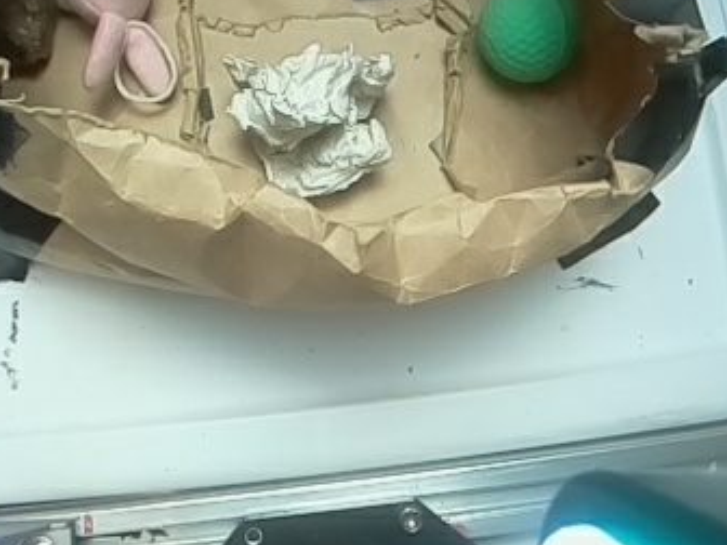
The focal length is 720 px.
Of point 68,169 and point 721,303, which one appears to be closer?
point 68,169

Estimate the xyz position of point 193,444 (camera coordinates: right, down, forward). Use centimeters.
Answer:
(-6.6, 6.8, 27.6)

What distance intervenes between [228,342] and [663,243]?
18.5 cm

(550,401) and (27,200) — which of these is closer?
(27,200)

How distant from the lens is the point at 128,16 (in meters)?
0.28

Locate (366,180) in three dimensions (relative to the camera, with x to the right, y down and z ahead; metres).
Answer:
(0.002, -0.038, 0.296)

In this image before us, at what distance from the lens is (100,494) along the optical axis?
0.882ft

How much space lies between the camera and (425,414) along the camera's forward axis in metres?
0.29

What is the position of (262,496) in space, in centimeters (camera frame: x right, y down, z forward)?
(-3.8, 8.8, 27.6)

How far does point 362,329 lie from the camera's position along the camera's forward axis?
291 mm

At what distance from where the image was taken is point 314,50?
26.2cm

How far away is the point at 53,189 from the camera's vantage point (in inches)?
7.09

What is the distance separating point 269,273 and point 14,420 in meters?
0.15

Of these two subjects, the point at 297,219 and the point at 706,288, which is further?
the point at 706,288

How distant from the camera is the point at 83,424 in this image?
10.65 inches

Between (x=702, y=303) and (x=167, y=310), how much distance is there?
220 mm

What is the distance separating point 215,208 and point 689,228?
0.22 m

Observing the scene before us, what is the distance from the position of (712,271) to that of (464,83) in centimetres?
13.0

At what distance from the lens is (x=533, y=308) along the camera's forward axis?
0.30m

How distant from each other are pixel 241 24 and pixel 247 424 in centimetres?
16.6

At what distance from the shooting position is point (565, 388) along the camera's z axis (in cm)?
29.9
